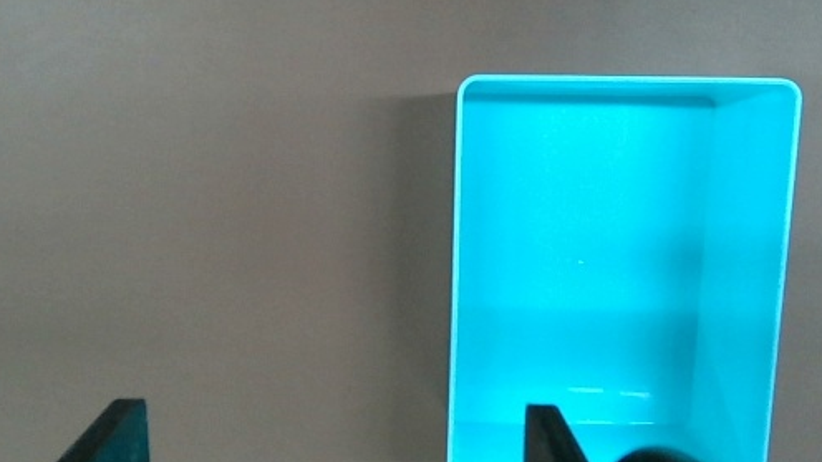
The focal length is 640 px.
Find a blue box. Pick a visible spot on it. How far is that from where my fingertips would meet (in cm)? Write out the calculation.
Where the fingertips would meet: at (341, 416), depth ≈ 16.4 cm
Blue box: at (623, 204), depth ≈ 55.5 cm
Ahead = object depth - fingertip depth = 55.5 - 16.4 = 39.1 cm
Right of the fingertips ≈ 21.9 cm
Down from the fingertips ≈ -4.1 cm
Distance = √(ahead² + right² + down²) = √(39.1² + 21.9² + (-4.1)²) = 45.0 cm
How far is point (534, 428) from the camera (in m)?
0.136
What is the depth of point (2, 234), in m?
0.565
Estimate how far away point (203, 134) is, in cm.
55.3
